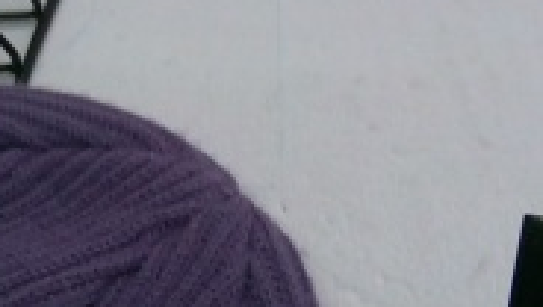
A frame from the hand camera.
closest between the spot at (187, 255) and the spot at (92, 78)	the spot at (187, 255)
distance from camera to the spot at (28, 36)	237 mm
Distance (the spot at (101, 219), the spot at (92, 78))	83 mm
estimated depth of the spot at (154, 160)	161 mm
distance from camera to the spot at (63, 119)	168 mm
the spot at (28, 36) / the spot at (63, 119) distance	85 mm
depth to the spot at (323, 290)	164 mm
